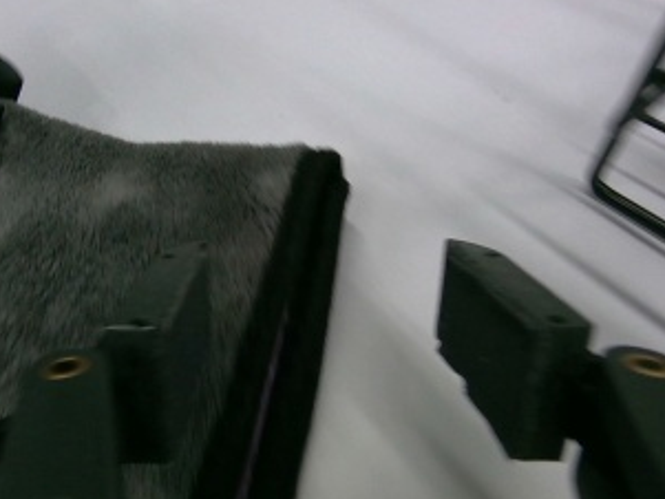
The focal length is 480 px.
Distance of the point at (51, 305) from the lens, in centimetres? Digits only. 12.5
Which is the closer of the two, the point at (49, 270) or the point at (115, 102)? point at (49, 270)
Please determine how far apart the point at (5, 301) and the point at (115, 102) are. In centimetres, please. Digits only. 11.8
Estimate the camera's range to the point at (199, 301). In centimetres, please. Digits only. 8.5
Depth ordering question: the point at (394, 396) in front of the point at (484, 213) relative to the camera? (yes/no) Yes.
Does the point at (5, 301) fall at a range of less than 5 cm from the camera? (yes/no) No.
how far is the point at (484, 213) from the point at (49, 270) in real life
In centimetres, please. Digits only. 13.8
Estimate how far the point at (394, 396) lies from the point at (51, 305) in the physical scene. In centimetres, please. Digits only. 9.8
